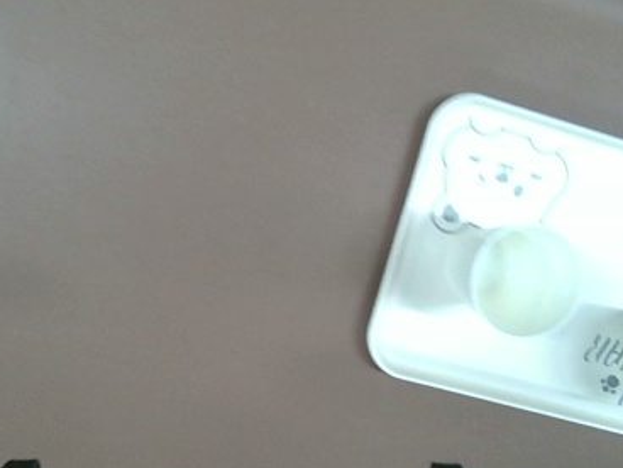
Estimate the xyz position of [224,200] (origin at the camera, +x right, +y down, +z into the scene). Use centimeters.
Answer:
(-6.5, -2.4, 48.9)

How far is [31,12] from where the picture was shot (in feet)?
1.510

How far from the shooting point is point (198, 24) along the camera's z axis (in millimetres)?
477

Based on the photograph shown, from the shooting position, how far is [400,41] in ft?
1.631

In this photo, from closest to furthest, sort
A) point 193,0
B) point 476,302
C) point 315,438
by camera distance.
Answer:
point 476,302, point 193,0, point 315,438

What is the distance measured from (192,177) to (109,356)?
0.149 meters

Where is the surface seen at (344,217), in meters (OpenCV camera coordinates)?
(0.025, -0.012, 0.502)

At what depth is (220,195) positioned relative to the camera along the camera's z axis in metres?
0.488

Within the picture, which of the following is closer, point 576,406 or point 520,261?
point 520,261

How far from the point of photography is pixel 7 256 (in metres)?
0.471

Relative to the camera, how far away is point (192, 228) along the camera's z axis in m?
0.487

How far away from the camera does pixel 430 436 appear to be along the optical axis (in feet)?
1.719

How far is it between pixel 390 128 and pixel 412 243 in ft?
0.292

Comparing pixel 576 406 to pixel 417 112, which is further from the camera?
pixel 576 406

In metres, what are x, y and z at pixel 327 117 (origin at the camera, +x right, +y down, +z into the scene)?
(0.012, -0.086, 0.495)

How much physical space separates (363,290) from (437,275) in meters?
0.059

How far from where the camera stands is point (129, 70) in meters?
0.472

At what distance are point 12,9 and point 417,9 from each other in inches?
11.58

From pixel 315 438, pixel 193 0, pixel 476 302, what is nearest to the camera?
pixel 476 302

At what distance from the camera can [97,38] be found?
0.468 m

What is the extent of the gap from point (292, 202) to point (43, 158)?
18.5 cm

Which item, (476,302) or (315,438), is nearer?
(476,302)

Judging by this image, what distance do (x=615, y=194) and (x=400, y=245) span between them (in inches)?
6.96
